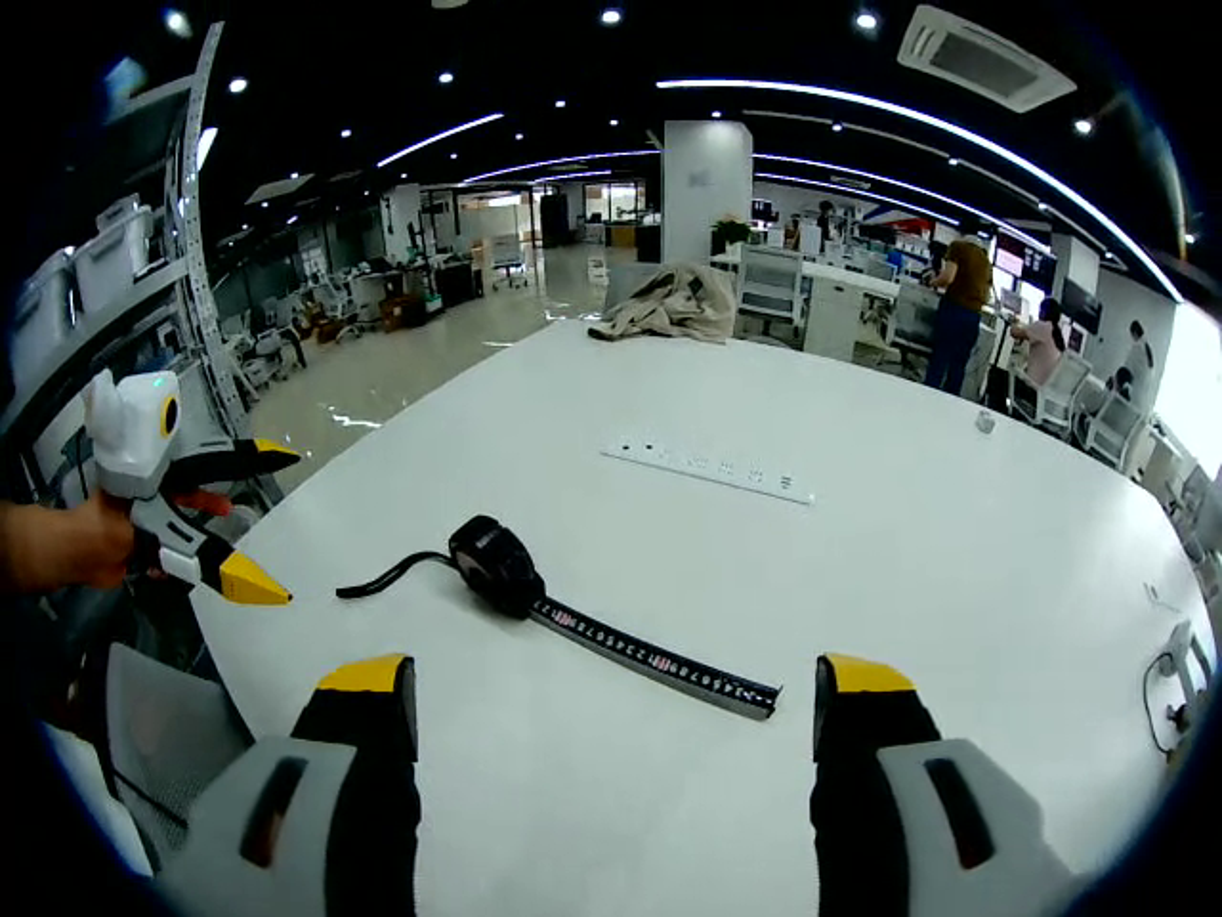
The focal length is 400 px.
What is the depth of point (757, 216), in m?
5.04
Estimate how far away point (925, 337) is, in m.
2.33
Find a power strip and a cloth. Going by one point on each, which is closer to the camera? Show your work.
Power strip: pixel (652, 453), depth ≈ 57.2 cm
Cloth: pixel (684, 300), depth ≈ 105.8 cm
Compare the depths: 57.2 < 105.8
Closer: power strip
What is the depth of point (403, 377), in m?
2.80
